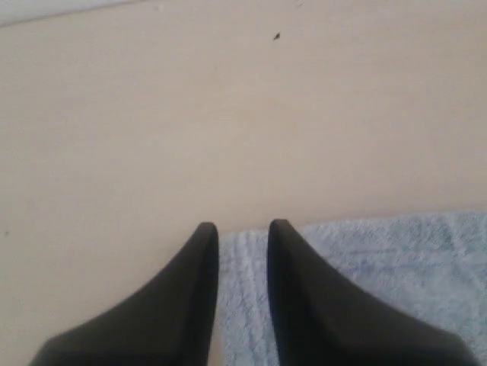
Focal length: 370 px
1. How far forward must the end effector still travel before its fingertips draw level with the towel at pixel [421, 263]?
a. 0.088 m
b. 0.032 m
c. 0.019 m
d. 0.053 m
d
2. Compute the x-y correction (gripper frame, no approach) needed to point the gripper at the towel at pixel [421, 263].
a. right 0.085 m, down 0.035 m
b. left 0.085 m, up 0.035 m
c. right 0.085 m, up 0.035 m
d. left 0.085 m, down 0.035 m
a
